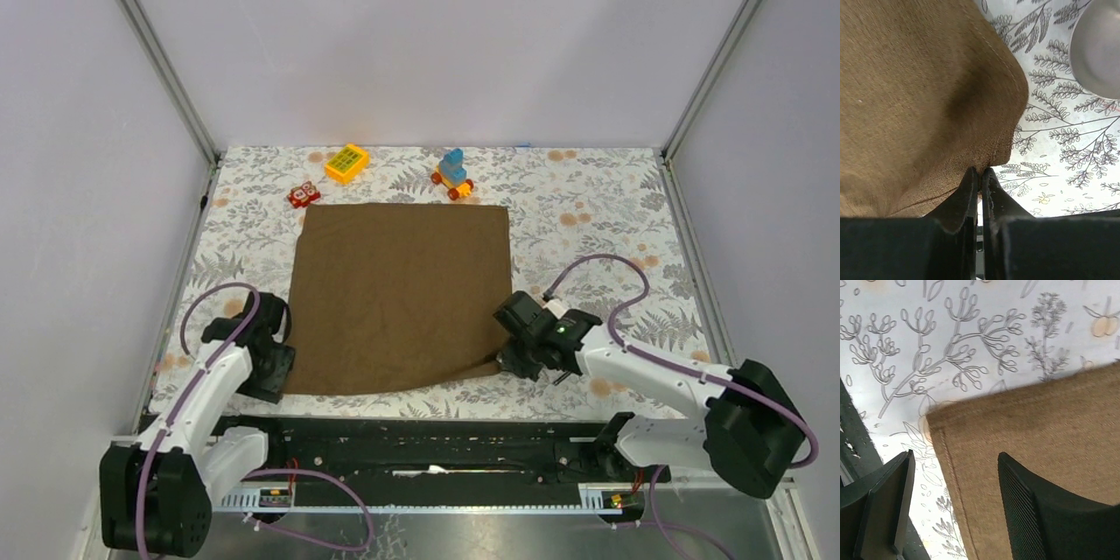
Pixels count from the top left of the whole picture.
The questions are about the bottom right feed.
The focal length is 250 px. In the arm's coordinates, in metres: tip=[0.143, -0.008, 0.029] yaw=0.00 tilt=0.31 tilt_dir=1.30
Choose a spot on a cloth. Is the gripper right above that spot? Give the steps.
Cloth: pixel (1088, 431)
Where the gripper would land: (951, 431)
Gap right in the image ≈ 0.097 m
Gap up in the image ≈ -0.005 m
Image right, in the arm's axes = (cos(yaw), sin(yaw)) = (cos(0.00), sin(0.00)) = (1.000, 0.000)
Image up, in the arm's axes = (-sin(yaw), cos(yaw)) = (0.000, 1.000)
Move = gap right * image right + gap up * image up = 0.097 * (1.000, 0.000) + (-0.005) * (0.000, 1.000) = (0.097, -0.005) m
New position = tip + move = (0.143, -0.008) + (0.097, -0.005) = (0.240, -0.013) m
Length of the move = sqrt(0.097^2 + (-0.005)^2) = 0.097 m
Lined up (within 0.02 m)? 0.097 >= 0.02, so no
